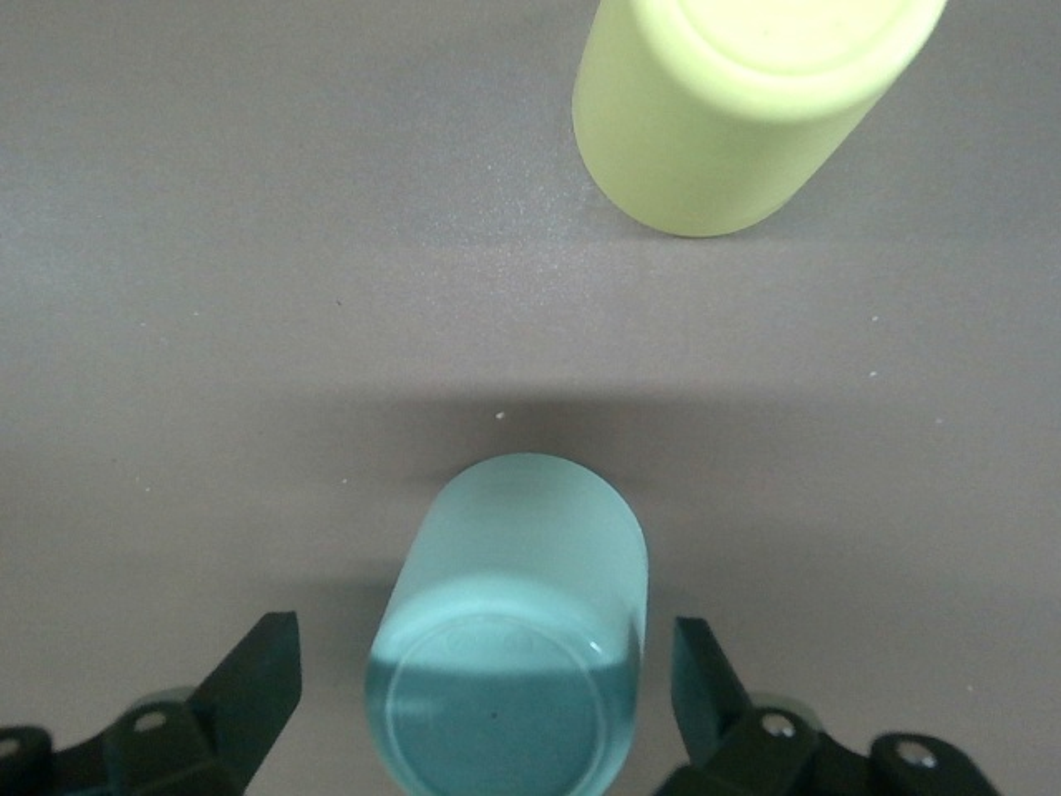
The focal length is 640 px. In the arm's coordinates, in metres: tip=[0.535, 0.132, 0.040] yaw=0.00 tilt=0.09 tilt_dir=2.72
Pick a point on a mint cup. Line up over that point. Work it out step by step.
Mint cup: pixel (508, 647)
Where the gripper would land: (492, 634)
Offset right in the picture: about 0.009 m
Offset up in the picture: about 0.015 m, after correcting for the viewing angle (in raw pixels, the point is below the landing spot)
Picture right, in the arm's axes = (cos(yaw), sin(yaw)) = (cos(0.00), sin(0.00)) = (1.000, 0.000)
Picture up, in the arm's axes = (-sin(yaw), cos(yaw)) = (0.000, 1.000)
Move = offset right * picture right + offset up * picture up = 0.009 * (1.000, 0.000) + 0.015 * (0.000, 1.000) = (0.009, 0.015) m
New position = tip + move = (0.535, 0.132) + (0.009, 0.015) = (0.544, 0.147) m
Length of the move = sqrt(0.009^2 + 0.015^2) = 0.017 m
Lined up before moving (within 0.02 m)? 0.017 < 0.02, so yes
